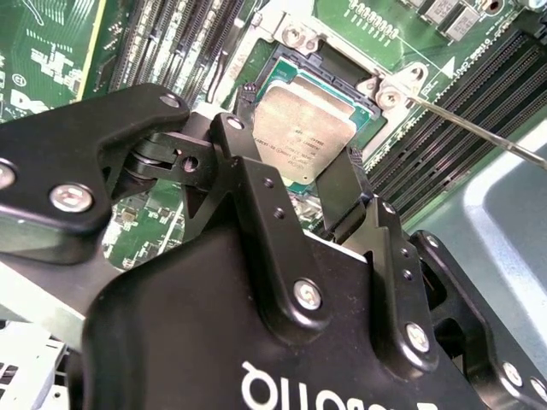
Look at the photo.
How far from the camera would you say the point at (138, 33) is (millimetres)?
124
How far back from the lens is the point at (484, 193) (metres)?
0.164
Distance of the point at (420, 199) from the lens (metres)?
0.175
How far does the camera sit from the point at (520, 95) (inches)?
5.4
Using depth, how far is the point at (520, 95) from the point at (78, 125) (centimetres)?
16.2
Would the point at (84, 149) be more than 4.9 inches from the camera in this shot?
Nope
